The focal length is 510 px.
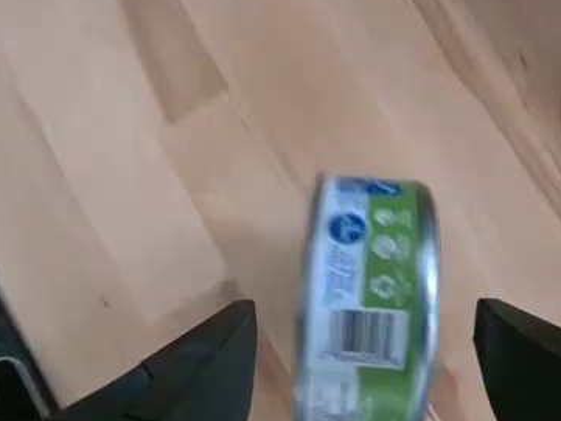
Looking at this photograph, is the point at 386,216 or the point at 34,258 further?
the point at 34,258

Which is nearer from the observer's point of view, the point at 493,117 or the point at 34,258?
the point at 493,117

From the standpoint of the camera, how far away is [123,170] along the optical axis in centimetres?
22.5

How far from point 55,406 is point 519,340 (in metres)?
0.204

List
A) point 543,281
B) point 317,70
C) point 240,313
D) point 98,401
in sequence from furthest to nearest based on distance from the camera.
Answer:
point 317,70
point 543,281
point 240,313
point 98,401

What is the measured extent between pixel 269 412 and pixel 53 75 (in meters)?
0.174

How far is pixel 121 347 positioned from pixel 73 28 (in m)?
0.141

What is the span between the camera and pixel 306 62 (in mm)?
215

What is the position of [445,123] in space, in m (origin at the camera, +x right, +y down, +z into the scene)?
(0.068, -0.036, 0.203)

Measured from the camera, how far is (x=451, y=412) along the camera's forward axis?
193mm

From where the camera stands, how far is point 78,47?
234 millimetres

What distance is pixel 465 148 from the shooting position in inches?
7.91

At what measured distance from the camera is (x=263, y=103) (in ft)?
0.712

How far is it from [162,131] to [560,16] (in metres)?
0.172

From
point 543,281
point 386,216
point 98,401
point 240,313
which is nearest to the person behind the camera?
point 98,401

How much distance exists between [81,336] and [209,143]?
0.099 m

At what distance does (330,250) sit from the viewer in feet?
0.411

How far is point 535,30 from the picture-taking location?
20.0cm

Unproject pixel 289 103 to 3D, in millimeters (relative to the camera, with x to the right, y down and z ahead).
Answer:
(4, -45, 215)

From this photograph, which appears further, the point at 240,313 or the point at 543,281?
the point at 543,281

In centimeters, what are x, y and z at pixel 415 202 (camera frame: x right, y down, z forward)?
(3.6, -0.2, 13.1)

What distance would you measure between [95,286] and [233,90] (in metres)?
0.103

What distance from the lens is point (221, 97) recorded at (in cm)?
22.0
